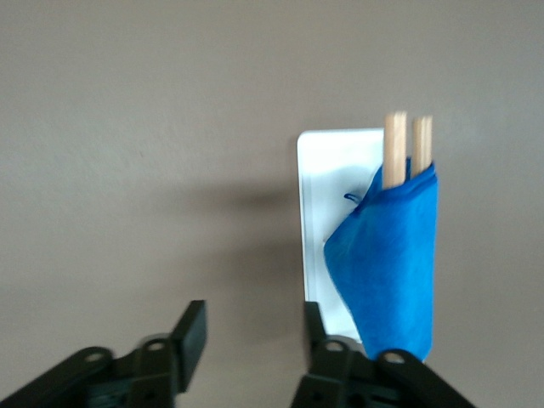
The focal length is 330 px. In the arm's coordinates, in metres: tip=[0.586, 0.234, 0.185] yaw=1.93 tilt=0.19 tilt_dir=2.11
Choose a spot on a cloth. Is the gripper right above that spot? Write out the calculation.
Cloth: pixel (380, 251)
Spot straight below the gripper: (232, 257)
Error right in the picture ≈ 0.100 m
Error up in the picture ≈ 0.024 m
Picture right, in the arm's axes = (cos(yaw), sin(yaw)) = (cos(1.93), sin(1.93)) = (-0.352, 0.936)
Picture up, in the arm's axes = (-sin(yaw), cos(yaw)) = (-0.936, -0.352)
Move = error right · picture right + error up · picture up = 0.100 · (-0.352, 0.936) + 0.024 · (-0.936, -0.352) = (-0.058, 0.085) m
Goal = tip + move = (0.586, 0.234) + (-0.058, 0.085) = (0.528, 0.319) m
Length of the move = √((-0.058)² + 0.085²) = 0.103 m
Lined up (within 0.02 m)? 0.103 ≥ 0.02, so no
